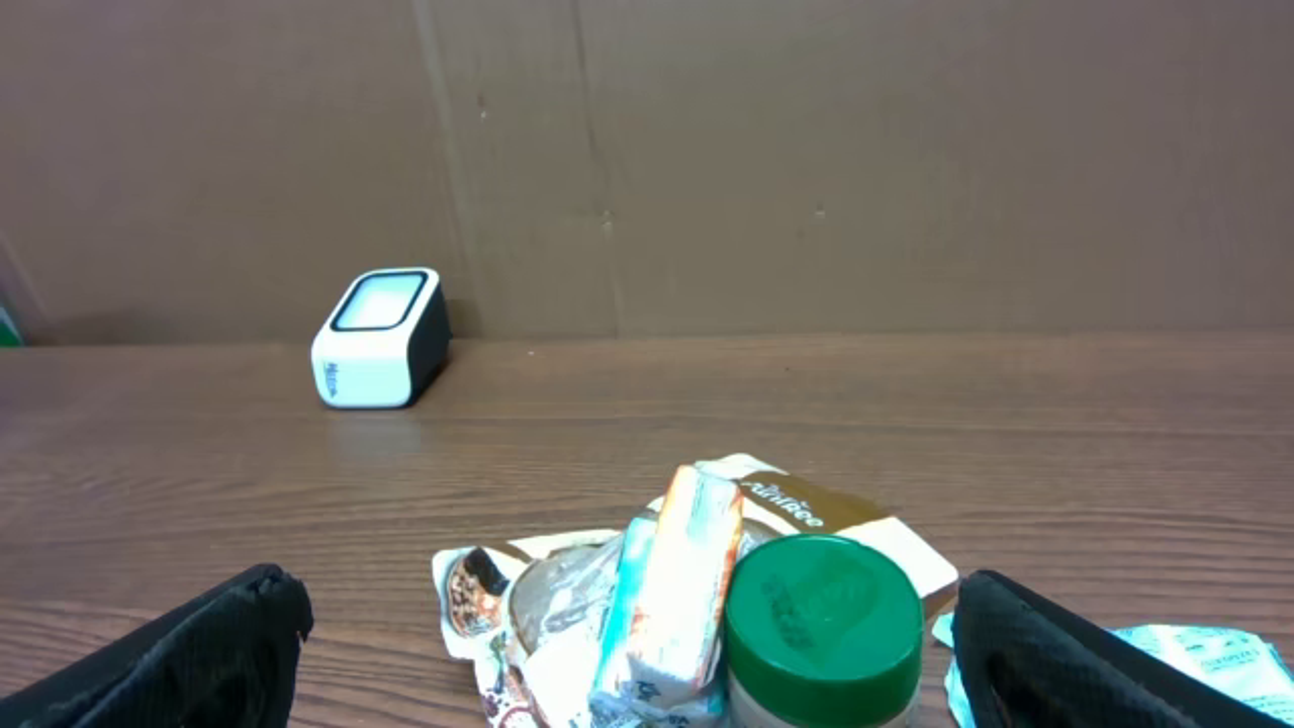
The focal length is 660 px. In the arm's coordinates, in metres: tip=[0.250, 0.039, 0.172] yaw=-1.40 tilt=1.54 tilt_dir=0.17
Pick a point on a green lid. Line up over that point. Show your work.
Green lid: pixel (823, 623)
Going straight down, the gripper lands: below the picture
Error right in the picture ~ 0.049 m
Error up in the picture ~ 0.082 m
Picture right, in the arm's axes = (cos(yaw), sin(yaw)) = (cos(-1.40), sin(-1.40)) = (0.170, -0.985)
Picture up, in the arm's axes = (-sin(yaw), cos(yaw)) = (0.985, 0.170)
Move = error right * picture right + error up * picture up = 0.049 * (0.170, -0.985) + 0.082 * (0.985, 0.170) = (0.089, -0.034) m
Target = tip + move = (0.250, 0.039) + (0.089, -0.034) = (0.339, 0.005) m
Distance to move = sqrt(0.089**2 + (-0.034)**2) = 0.095 m
Already lined up (within 0.02 m)? 0.095 >= 0.02, so no
